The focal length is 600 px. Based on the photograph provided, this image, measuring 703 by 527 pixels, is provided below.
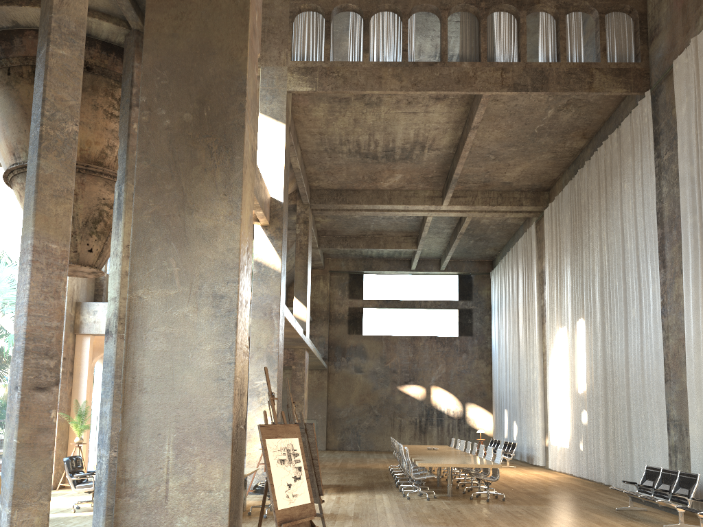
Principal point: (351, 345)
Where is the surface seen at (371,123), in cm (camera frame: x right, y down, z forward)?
(54, -588, 1603)

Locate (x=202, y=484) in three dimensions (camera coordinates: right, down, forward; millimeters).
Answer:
(-1400, 1305, 5658)

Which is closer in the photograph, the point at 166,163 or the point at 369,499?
the point at 166,163

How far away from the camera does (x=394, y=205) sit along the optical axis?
811 inches

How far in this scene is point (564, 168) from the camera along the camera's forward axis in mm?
18632

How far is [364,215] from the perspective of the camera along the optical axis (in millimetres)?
23356

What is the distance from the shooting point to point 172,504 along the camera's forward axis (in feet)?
18.5

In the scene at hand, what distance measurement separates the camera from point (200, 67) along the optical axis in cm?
615

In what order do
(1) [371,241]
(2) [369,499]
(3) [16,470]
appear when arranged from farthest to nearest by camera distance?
(1) [371,241] > (2) [369,499] > (3) [16,470]

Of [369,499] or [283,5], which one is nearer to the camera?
[369,499]

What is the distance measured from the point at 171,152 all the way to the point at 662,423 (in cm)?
1071

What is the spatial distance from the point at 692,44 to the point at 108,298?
11.1 m

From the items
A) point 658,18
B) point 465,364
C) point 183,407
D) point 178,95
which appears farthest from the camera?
point 465,364

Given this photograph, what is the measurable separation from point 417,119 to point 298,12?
3.90 meters

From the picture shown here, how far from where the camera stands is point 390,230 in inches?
988

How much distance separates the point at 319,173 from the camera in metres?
19.3

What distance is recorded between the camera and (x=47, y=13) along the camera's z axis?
5.47m

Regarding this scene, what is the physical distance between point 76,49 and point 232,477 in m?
4.23

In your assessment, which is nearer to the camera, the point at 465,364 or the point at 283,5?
the point at 283,5

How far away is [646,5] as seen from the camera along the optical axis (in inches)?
529

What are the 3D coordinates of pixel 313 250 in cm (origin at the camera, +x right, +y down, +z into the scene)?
(-167, -413, 2644)

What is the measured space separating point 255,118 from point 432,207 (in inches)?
583

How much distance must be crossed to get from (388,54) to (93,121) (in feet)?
26.6
